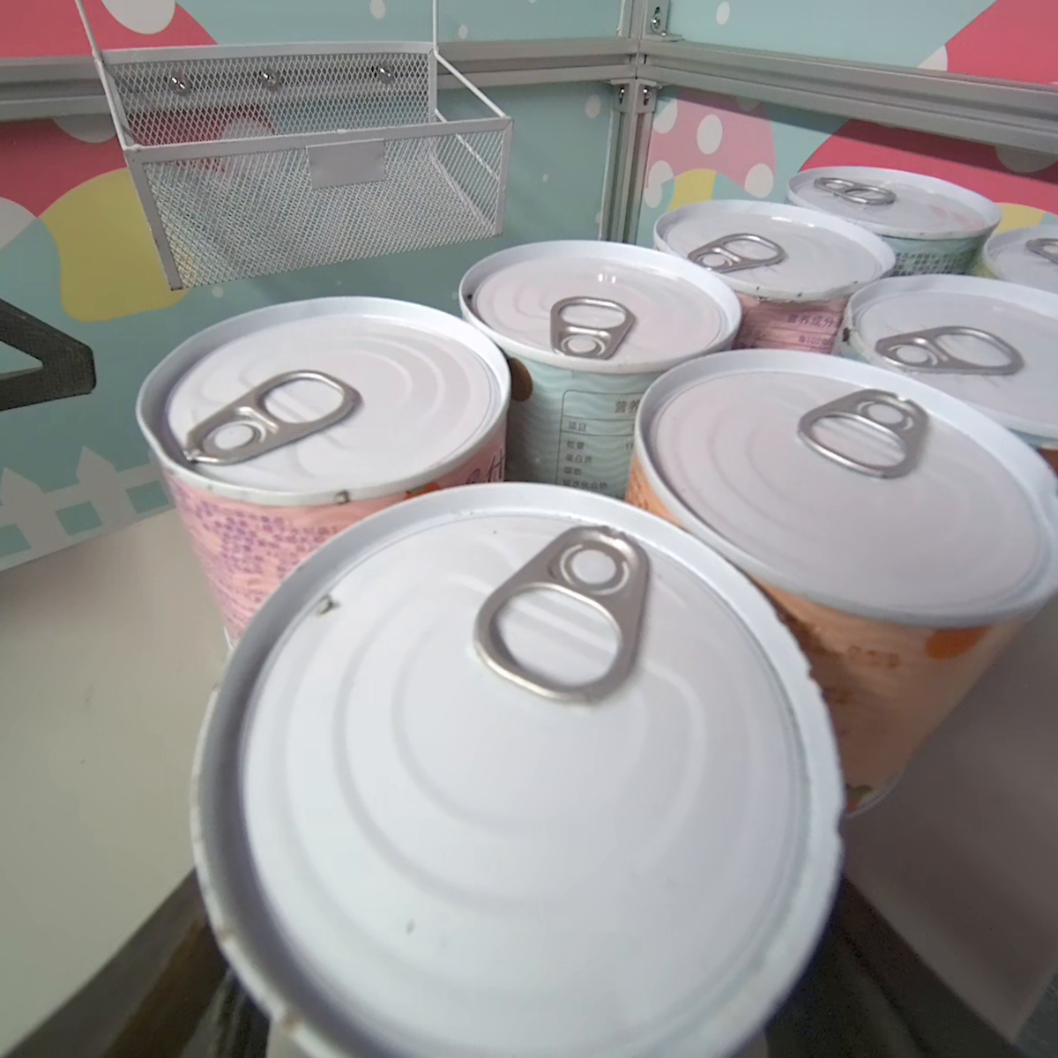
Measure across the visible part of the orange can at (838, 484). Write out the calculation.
Real size ≈ 7.5 cm
Edges: (743, 351), (977, 678)
Size in pixels = √((977 − 743)² + (678 − 351)²) = 402 px
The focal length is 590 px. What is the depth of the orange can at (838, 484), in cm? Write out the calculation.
Depth = focal length × real size / size in pixels = 590 × 7.5 / 402 = 11.0 cm
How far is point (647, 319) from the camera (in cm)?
15.4
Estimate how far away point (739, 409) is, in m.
0.123
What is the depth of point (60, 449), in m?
0.539
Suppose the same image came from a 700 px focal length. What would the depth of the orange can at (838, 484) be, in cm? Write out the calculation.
Depth = focal length × real size / size in pixels = 700 × 7.5 / 402 = 13.1 cm
